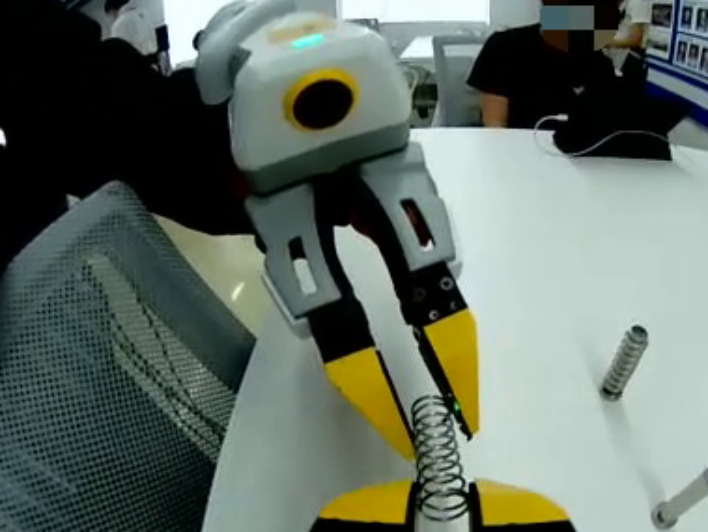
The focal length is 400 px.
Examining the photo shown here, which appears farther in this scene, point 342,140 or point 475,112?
point 475,112

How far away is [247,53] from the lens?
13.2 cm

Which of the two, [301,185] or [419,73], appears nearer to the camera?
[301,185]

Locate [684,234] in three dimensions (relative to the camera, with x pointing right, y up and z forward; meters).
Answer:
(0.371, 0.046, 0.333)

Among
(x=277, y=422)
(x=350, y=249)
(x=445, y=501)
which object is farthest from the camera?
(x=350, y=249)

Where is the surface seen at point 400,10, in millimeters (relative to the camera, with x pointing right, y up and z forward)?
(361, 2981, 3876)

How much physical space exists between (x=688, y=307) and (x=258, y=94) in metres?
0.354

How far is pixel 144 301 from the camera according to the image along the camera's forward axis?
24.7 cm

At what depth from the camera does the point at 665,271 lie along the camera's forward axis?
0.950 ft

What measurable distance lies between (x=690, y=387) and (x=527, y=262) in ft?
0.597

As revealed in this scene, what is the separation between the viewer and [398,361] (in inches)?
10.35

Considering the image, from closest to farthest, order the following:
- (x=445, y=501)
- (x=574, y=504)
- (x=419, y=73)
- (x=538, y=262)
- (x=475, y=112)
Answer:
(x=445, y=501)
(x=574, y=504)
(x=538, y=262)
(x=475, y=112)
(x=419, y=73)

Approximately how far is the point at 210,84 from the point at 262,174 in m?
0.046

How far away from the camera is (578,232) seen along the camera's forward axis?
1.178 ft

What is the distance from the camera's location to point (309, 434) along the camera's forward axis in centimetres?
22.7

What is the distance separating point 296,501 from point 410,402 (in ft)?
0.309

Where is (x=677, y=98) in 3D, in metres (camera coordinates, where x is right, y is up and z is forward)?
(2.646, 1.571, 2.319)

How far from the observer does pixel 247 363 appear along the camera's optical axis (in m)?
0.302

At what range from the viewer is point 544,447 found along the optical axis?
0.619ft

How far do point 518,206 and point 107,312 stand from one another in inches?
16.08

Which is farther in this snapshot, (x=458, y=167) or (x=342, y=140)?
(x=458, y=167)

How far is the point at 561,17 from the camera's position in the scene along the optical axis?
0.663 m

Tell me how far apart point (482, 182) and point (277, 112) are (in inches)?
15.53
